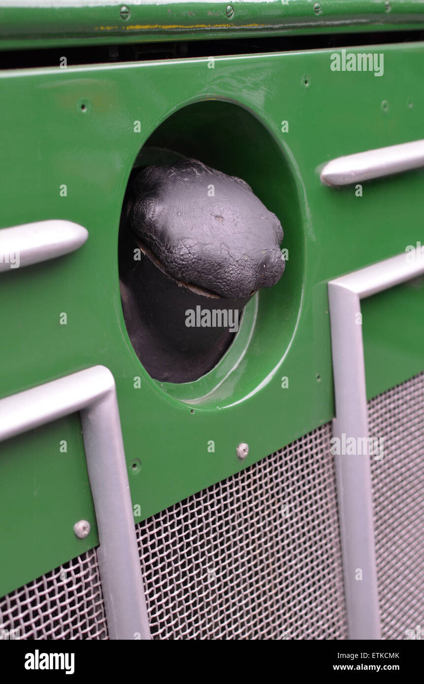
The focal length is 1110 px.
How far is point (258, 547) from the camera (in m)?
0.768
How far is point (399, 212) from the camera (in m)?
0.828
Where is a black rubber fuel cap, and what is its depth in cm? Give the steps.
Position in the image: (207, 228)
Edges: (134, 179), (279, 278)
Size in pixels = sqrt((279 - 134)^2 + (278 - 179)^2) = 176 px
Actual size: about 11.0 cm
Depth = focal length * actual size / size in pixels = 1110 * 11.0 / 176 = 69.4 cm
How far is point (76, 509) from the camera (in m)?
0.648
